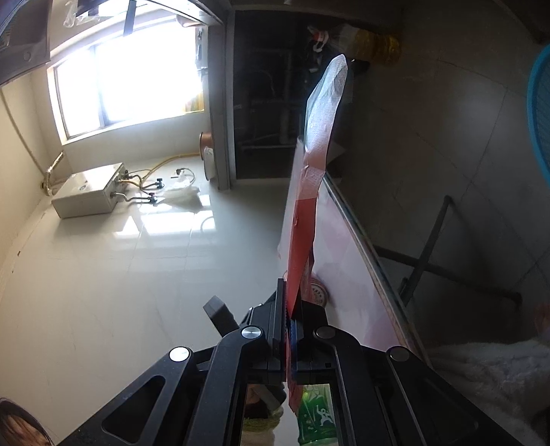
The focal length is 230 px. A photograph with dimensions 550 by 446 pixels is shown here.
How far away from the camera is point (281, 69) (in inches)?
44.15

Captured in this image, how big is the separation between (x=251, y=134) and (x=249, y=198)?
54.9 centimetres

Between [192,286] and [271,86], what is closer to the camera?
[192,286]

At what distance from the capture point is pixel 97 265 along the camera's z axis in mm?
858

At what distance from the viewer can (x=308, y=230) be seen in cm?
9.1

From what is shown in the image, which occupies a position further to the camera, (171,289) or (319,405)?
(171,289)

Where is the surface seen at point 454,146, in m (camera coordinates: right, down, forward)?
(0.499, -0.224, 0.489)

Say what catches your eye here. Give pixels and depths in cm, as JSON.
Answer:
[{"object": "green bottle", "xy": [317, 420], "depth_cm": 25.9}]

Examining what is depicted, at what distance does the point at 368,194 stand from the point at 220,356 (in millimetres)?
1093

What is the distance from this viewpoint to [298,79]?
3.891 feet

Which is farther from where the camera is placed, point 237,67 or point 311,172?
point 237,67

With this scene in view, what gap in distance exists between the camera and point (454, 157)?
0.50 m

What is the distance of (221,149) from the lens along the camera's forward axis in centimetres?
115.6

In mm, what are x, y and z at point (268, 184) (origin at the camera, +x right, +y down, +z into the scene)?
(-41, -228, 1369)

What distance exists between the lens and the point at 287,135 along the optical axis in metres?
1.57

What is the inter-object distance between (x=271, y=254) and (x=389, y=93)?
0.85 m

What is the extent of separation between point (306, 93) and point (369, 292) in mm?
1378

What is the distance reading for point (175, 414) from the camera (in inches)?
1.77
